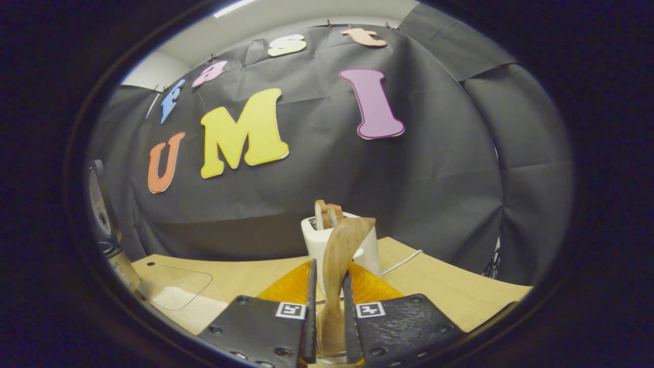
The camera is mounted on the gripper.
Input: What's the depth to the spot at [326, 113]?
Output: 48 cm.
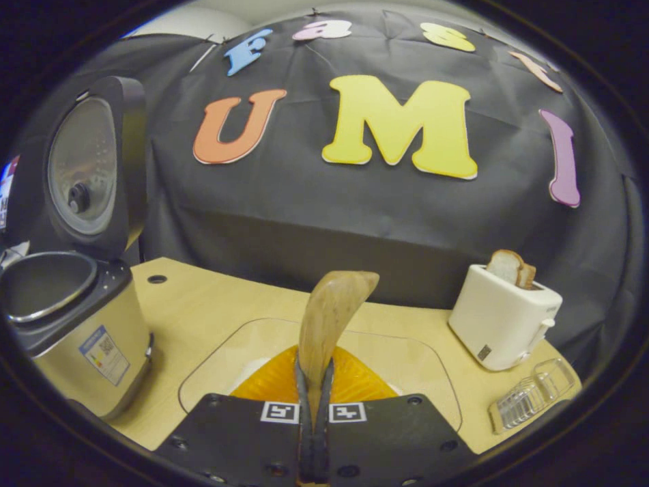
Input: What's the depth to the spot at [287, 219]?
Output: 58 cm.
